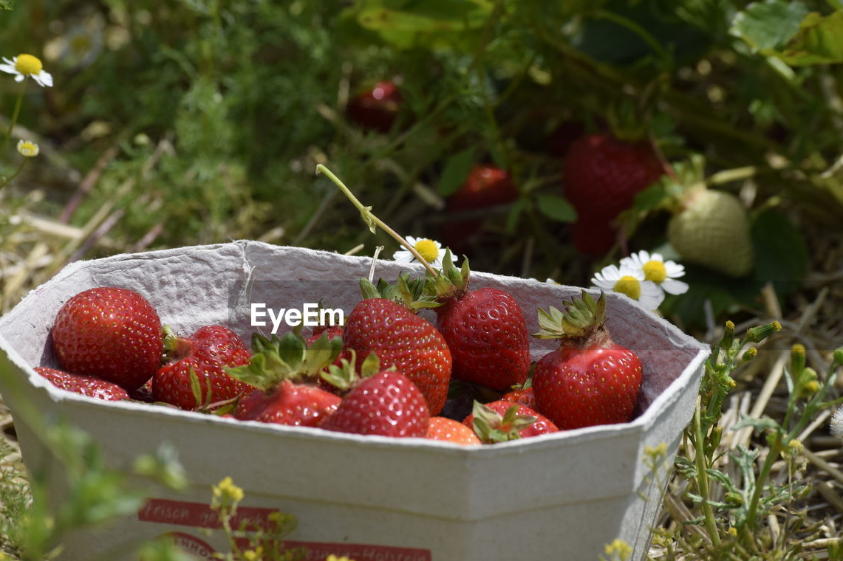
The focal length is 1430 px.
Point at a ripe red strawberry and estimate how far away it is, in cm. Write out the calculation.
Pixel: (585, 369)
Opposite edges: (569, 302), (598, 424)
Size in the image = sqrt((598 - 569)**2 + (424 - 302)**2) = 125 px
Real size ~ 3.6 cm
Depth = focal length * real size / size in the image = 1430 * 3.6 / 125 = 41.2 cm
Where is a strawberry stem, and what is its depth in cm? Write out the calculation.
Pixel: (374, 218)
Opposite edges: (317, 165), (437, 274)
Size in the image = sqrt((437 - 317)**2 + (274 - 165)**2) = 162 px
Real size ~ 4.9 cm
Depth = focal length * real size / size in the image = 1430 * 4.9 / 162 = 43.3 cm
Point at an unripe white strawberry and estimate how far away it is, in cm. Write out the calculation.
Pixel: (714, 232)
Opposite edges: (684, 199), (749, 272)
Size in the image = sqrt((749 - 684)**2 + (272 - 199)**2) = 98 px
Real size ~ 4.0 cm
Depth = focal length * real size / size in the image = 1430 * 4.0 / 98 = 58.4 cm
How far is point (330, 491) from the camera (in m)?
0.365
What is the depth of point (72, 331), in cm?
41.5
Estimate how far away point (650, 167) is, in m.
0.593
